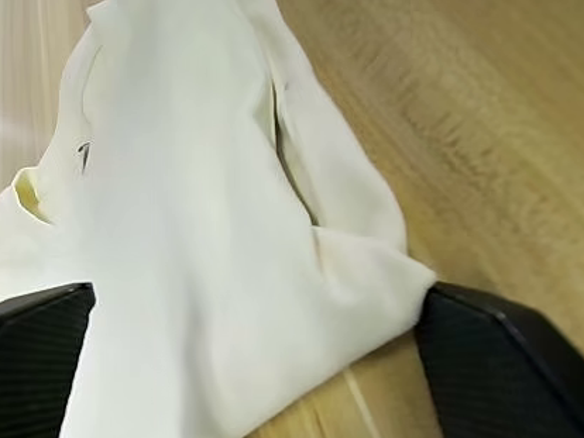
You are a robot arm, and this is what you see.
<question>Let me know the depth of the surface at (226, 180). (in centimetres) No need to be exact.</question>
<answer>roughly 15 cm</answer>
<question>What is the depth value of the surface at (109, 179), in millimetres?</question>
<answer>roughly 216 mm</answer>
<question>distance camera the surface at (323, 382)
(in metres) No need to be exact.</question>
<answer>roughly 0.11 m</answer>
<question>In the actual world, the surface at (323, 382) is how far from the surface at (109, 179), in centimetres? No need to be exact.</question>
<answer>roughly 16 cm</answer>
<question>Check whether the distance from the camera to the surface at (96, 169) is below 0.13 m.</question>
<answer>no</answer>
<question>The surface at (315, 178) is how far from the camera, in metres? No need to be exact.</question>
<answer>roughly 0.12 m</answer>
